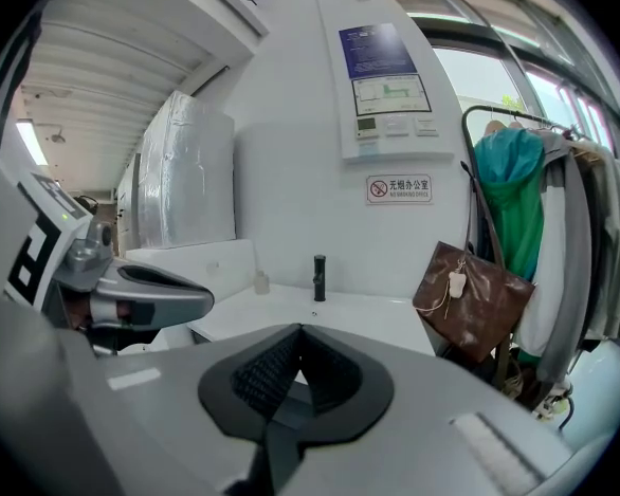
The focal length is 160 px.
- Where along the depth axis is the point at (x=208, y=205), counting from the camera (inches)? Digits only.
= 24.2
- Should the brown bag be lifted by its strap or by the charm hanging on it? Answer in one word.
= Strap
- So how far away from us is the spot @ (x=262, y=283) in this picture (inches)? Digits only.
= 26.1
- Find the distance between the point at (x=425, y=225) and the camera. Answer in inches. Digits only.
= 20.4
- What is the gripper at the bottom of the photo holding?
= Nothing
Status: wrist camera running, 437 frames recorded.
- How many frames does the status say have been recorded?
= The status says 437 frames have been recorded.
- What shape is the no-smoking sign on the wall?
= A rectangle
